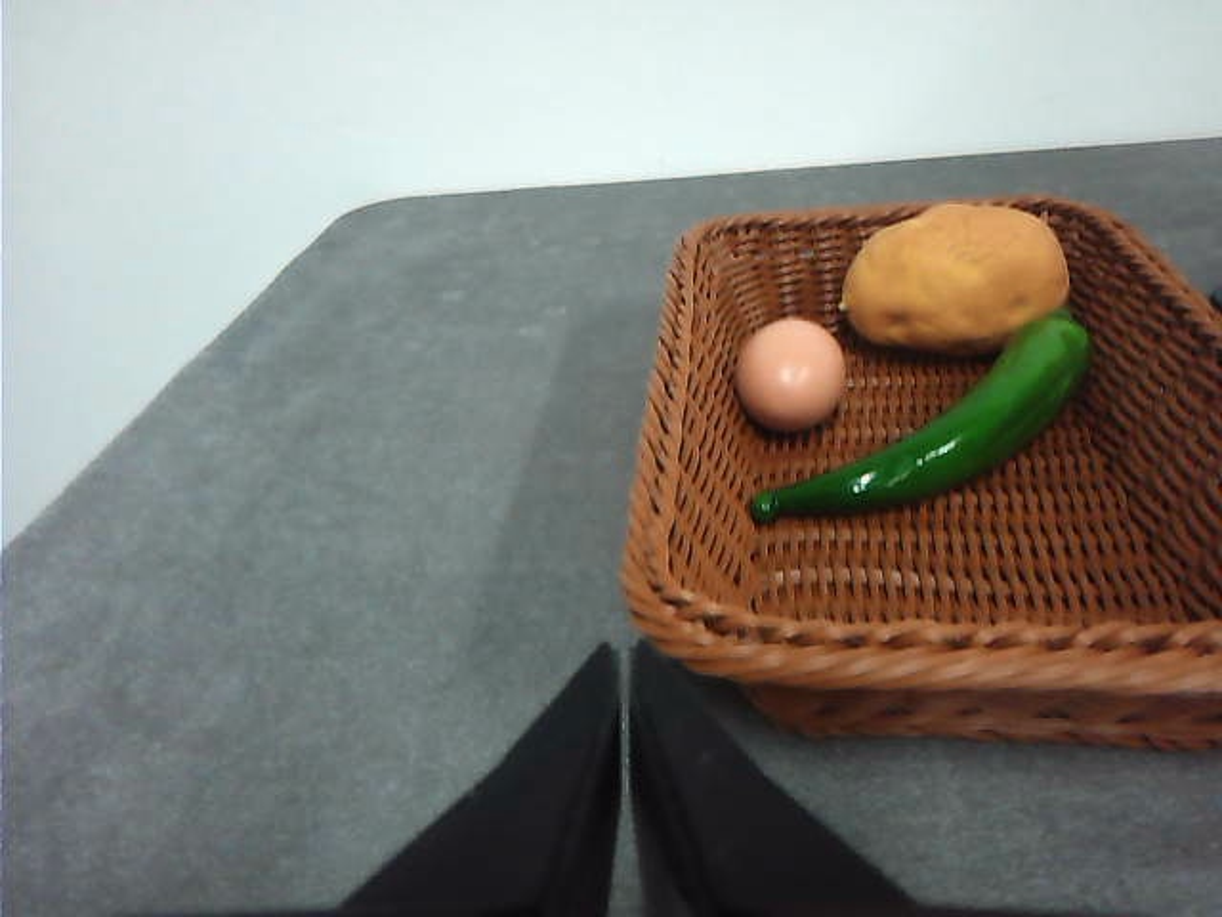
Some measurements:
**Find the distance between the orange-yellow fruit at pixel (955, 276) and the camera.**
~35.5 cm

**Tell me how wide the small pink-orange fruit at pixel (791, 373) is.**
~4.3 cm

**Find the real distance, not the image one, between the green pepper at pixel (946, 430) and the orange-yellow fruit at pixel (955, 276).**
~8.5 cm

